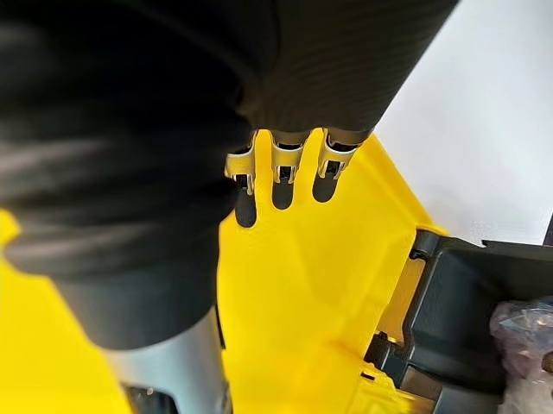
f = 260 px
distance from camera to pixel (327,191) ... 15.6 cm.
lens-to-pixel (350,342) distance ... 25.9 cm.
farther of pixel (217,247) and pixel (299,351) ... Pixel (299,351).
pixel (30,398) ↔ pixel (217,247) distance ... 20.4 cm.
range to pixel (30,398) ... 16.4 cm.
